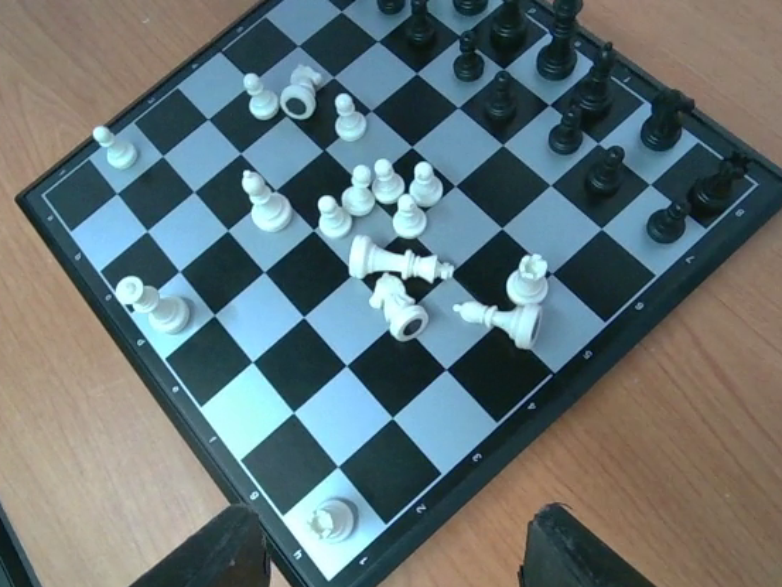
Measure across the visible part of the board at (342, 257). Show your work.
Real span ≈ 28.1 cm
Endpoints: (169, 415), (589, 34)
Span in pixels = √((589 − 169)² + (415 − 34)²) = 567 px
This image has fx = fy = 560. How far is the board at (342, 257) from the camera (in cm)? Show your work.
Depth = focal length × real span ÷ span in pixels = 560 × 28.1 ÷ 567 = 27.8 cm
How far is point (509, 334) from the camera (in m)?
0.23
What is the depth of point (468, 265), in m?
0.26
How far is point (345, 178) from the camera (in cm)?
27.6
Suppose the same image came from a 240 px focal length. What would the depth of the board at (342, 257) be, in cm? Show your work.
Depth = focal length × real span ÷ span in pixels = 240 × 28.1 ÷ 567 = 11.9 cm
